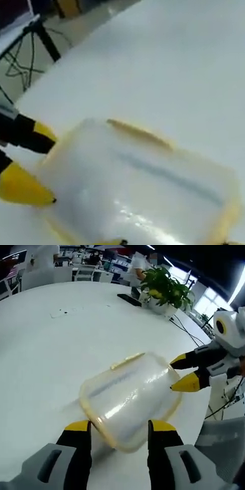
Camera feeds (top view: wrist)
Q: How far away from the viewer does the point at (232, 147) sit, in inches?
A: 8.2 in
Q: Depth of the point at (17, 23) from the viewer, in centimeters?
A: 58.3 cm
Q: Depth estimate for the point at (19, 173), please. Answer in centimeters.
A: 15.2 cm
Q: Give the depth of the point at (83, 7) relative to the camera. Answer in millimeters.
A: 4111 mm
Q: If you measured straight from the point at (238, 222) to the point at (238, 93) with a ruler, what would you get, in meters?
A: 0.173 m
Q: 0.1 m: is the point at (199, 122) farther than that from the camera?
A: Yes
